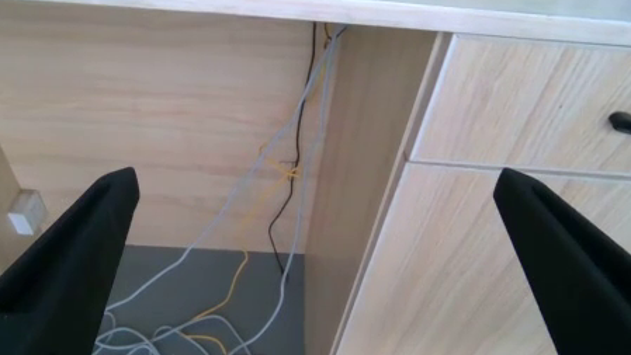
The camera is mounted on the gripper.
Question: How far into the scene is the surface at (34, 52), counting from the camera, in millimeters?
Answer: 925 millimeters

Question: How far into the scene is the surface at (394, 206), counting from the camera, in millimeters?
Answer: 519 millimeters

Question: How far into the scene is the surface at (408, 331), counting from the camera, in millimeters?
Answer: 712 millimeters

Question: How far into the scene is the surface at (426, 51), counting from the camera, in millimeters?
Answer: 417 millimeters

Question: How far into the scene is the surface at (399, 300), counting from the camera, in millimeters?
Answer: 652 millimeters

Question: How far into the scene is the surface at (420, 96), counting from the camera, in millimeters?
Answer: 434 millimeters

